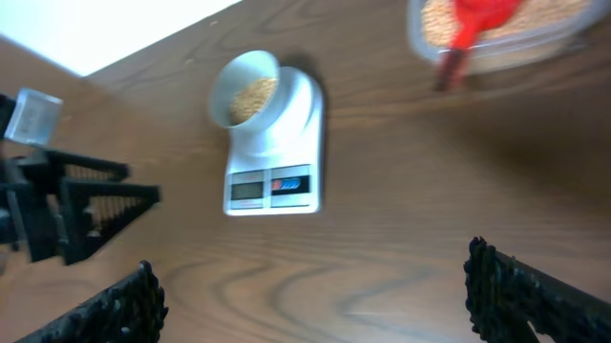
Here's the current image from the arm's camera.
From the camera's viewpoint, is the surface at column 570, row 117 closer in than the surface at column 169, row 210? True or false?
True.
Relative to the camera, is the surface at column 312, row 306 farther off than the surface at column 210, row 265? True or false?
False.
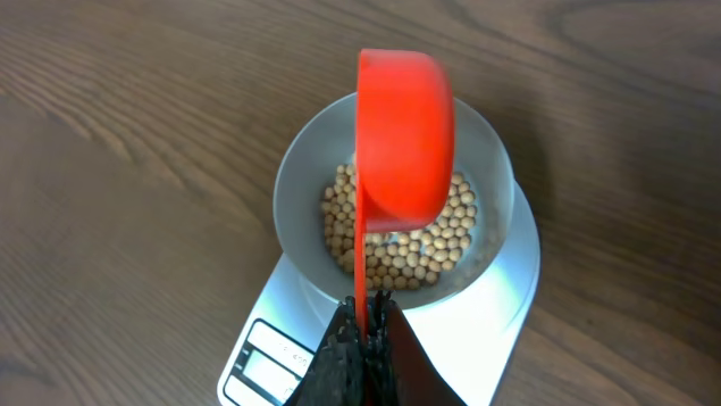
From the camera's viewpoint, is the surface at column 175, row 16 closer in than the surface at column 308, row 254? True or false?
False.
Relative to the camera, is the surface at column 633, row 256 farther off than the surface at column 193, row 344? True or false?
False.
